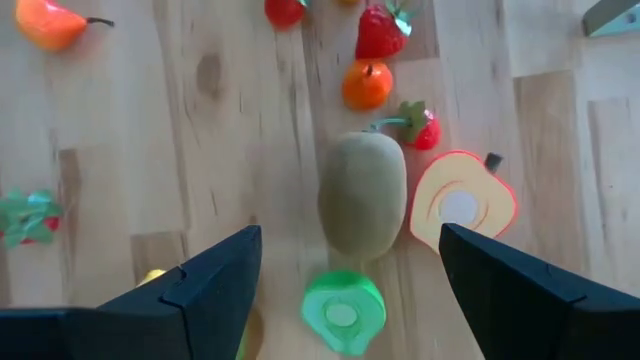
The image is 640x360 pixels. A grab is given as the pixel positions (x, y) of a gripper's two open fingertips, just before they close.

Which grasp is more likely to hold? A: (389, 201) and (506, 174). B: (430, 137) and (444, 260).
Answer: B

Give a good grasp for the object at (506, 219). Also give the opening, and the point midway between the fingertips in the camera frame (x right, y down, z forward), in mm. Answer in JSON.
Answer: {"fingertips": [[442, 262], [452, 137]], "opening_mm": 77, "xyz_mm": [74, 12, 198]}

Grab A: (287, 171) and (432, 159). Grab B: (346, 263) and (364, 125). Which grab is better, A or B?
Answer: B

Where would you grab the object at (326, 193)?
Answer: [[358, 124], [358, 267]]

